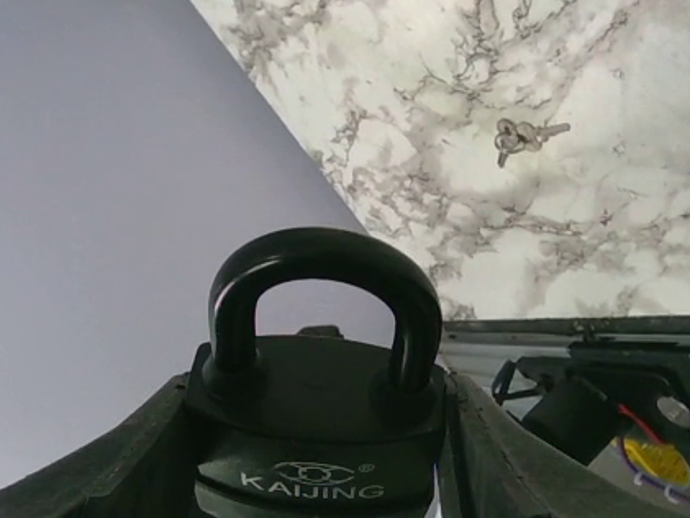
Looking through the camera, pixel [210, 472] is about 12.5 cm away.
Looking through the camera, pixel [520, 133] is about 40.0 cm away.
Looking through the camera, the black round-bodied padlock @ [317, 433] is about 11.7 cm away.
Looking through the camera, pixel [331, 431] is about 11.8 cm away.
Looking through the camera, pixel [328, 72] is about 55.5 cm away.
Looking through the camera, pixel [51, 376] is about 67.2 cm away.
